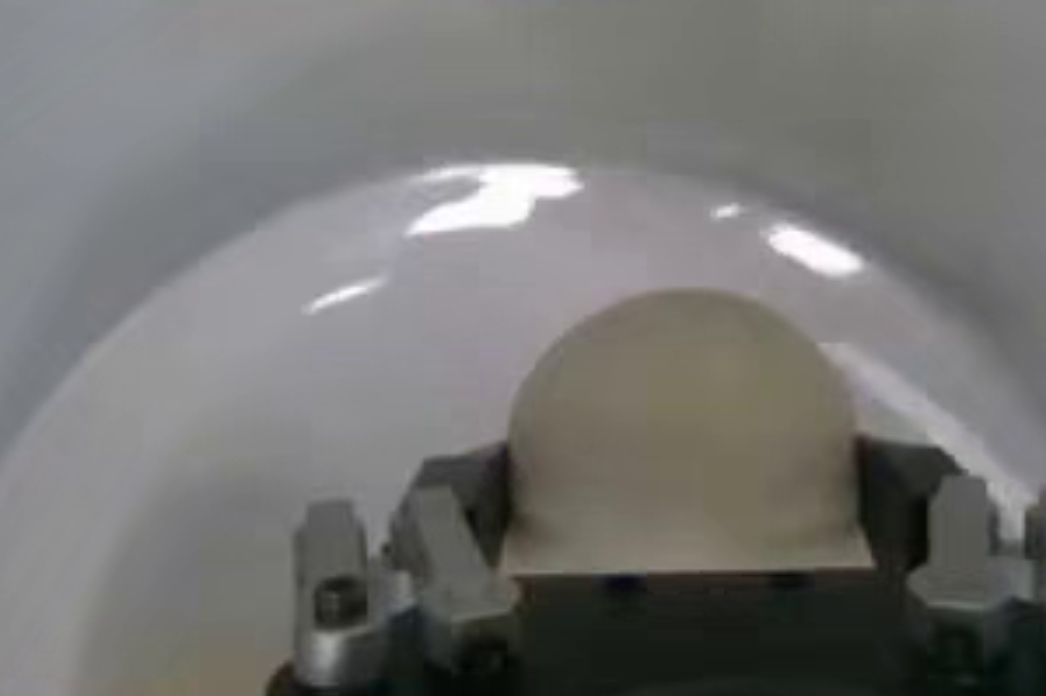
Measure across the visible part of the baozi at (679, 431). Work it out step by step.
Actual size ≈ 6.9 cm
Endpoints: (510, 438), (860, 424)
Apparent size = √((860 − 510)² + (438 − 424)²) = 350 px
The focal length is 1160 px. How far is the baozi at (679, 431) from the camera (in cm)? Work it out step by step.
Distance from the camera = focal length × actual size / apparent size = 1160 × 6.9 / 350 = 22.9 cm
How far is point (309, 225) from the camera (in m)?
0.296
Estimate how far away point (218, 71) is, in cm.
32.9
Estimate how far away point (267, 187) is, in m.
0.326
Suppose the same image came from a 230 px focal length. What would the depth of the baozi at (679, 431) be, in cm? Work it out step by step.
Distance from the camera = focal length × actual size / apparent size = 230 × 6.9 / 350 = 4.5 cm
